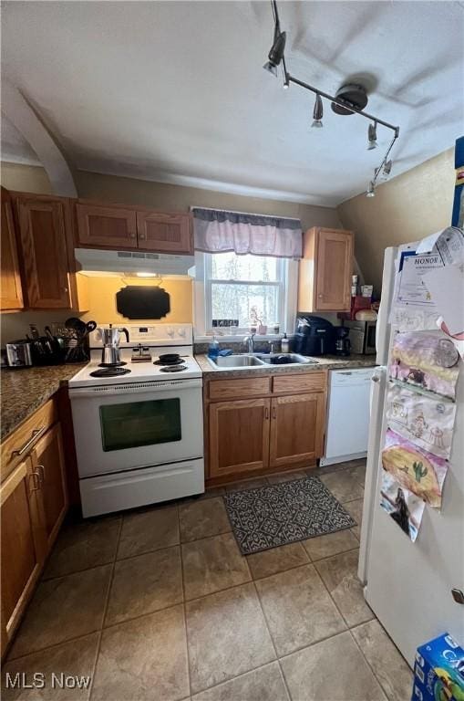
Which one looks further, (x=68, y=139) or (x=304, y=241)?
(x=304, y=241)

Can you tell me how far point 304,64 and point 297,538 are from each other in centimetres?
253

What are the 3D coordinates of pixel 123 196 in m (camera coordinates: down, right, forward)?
(-1.30, -0.92, 2.24)

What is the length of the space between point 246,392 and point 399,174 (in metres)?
2.10

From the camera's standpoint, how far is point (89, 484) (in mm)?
1752

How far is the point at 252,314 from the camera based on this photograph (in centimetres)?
276

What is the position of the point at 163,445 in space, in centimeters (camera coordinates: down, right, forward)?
(67, -48, 186)

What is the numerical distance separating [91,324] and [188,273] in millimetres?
886

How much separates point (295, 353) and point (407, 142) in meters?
1.74

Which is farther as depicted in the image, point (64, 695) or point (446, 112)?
point (446, 112)

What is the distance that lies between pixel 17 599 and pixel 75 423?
32.3 inches

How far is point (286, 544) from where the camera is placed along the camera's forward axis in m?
1.63

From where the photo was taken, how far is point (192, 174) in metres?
2.25

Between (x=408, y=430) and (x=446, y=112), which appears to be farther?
(x=446, y=112)

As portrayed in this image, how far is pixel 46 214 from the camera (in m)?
1.83

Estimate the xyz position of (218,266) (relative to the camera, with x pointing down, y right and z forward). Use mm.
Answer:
(-828, -134, 2596)

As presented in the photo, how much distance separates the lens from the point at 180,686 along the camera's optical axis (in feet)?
3.35

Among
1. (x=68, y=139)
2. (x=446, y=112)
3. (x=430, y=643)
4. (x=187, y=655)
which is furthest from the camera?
(x=68, y=139)

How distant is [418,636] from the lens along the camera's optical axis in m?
1.00

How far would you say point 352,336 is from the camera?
2744 mm

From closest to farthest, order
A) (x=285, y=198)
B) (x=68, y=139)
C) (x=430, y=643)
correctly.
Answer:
(x=430, y=643) < (x=68, y=139) < (x=285, y=198)

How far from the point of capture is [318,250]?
8.20 feet

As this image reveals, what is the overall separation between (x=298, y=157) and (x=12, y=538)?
276 centimetres
